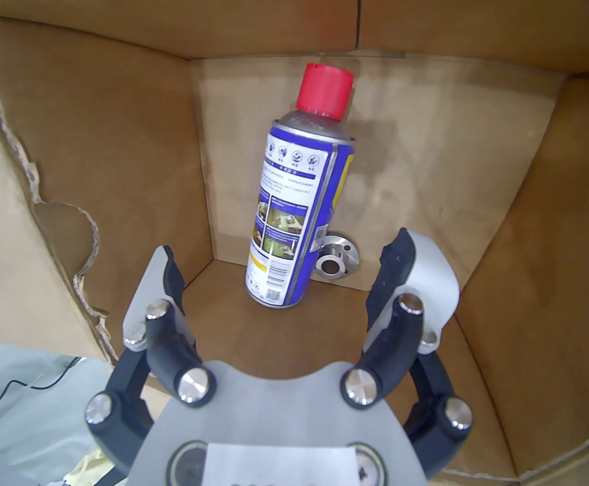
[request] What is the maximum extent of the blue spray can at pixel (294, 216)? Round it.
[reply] 8 inches
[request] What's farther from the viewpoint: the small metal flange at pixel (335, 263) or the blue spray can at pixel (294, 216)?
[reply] The small metal flange
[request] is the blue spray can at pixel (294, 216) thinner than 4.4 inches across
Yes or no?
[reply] Yes
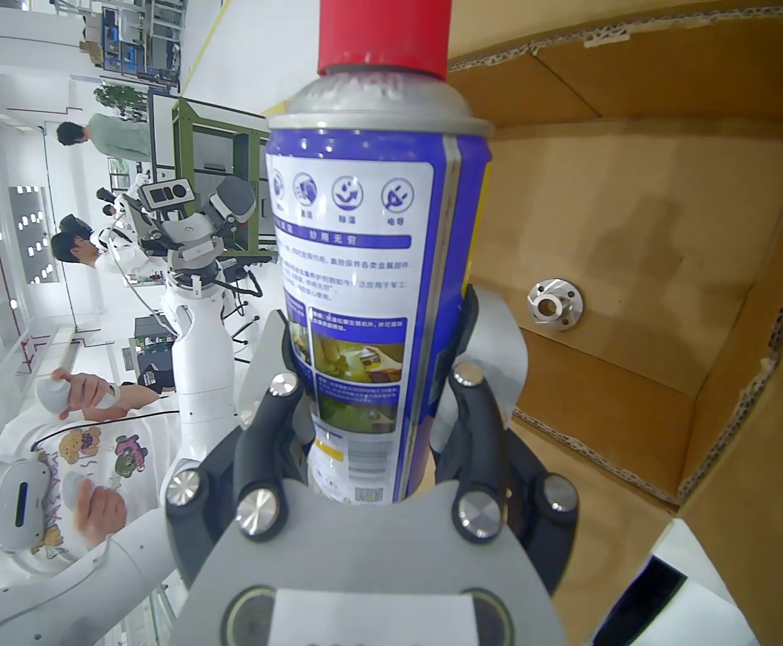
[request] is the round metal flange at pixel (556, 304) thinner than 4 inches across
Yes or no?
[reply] Yes
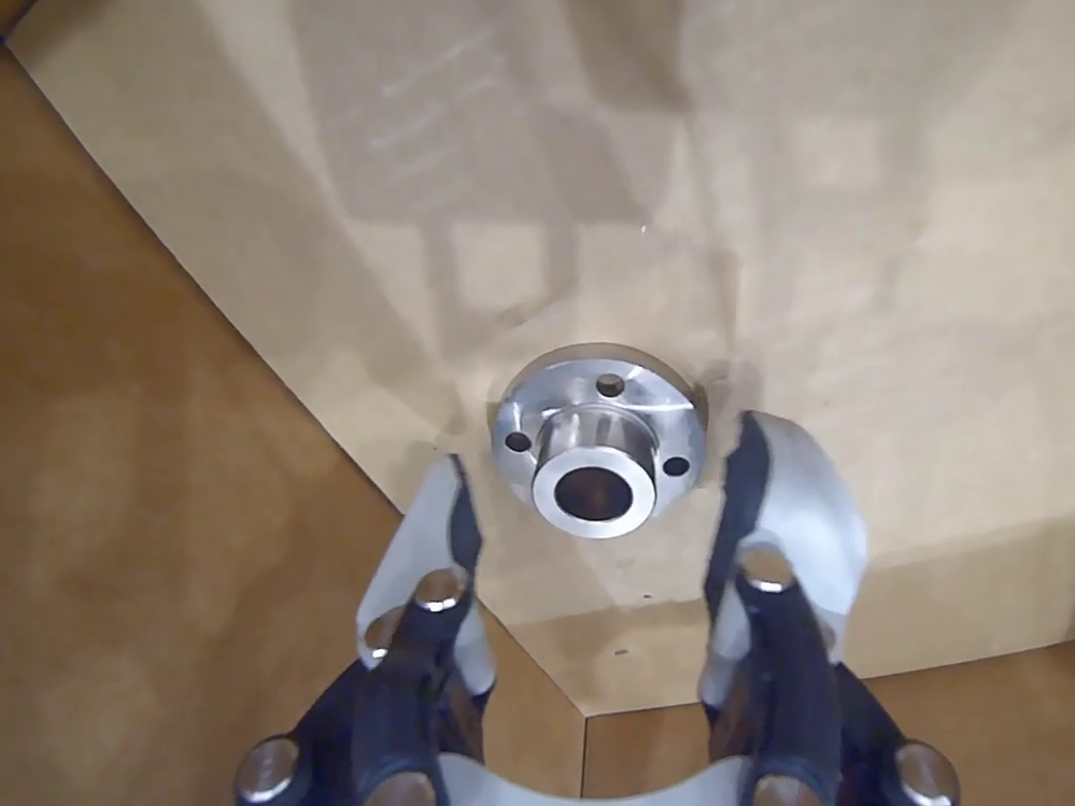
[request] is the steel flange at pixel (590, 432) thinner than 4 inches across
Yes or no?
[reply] Yes
